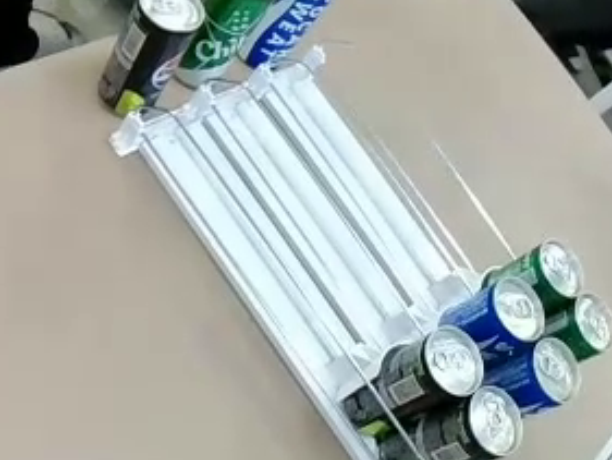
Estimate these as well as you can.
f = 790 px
Depth estimate for the rack located at (299, 223), please.
a: 68.5 centimeters
b: 307.3 centimeters
c: 145.1 centimeters
d: 32.3 centimeters
a

Could you estimate how far the point at (332, 325) is from the camera?
a: 131.7 centimeters
b: 65.1 centimeters
b

Work out how far the point at (591, 123) is from the camera's viewpoint.
a: 105.5 centimeters
b: 72.4 centimeters
c: 49.8 centimeters
a

Please tell me the depth of the point at (90, 136) as seen from the camera.
a: 43.2 centimeters
b: 62.4 centimeters
c: 20.8 centimeters
d: 29.9 centimeters
b

Depth to the point at (7, 288), please.
a: 52.9 centimeters
b: 98.3 centimeters
c: 182.7 centimeters
d: 339.4 centimeters
a

